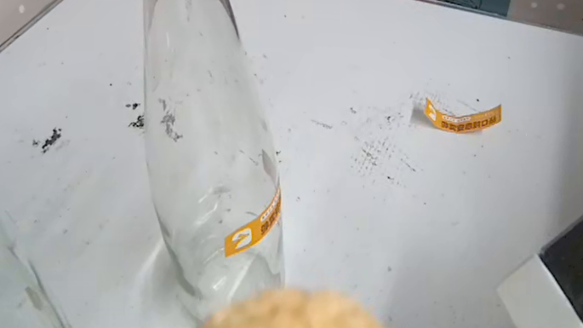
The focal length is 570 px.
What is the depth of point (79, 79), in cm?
59.7
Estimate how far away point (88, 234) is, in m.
0.458
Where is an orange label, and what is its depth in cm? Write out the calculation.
Position in the image: (254, 233)
Opposite edges: (226, 256), (280, 204)
Span in the image = √((280 − 226)² + (256 − 204)²) = 75 px
True span ≈ 4.1 cm
Distance from the camera = focal length × true span ÷ span in the image = 570 × 4.1 ÷ 75 = 31.2 cm
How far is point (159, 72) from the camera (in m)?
0.274
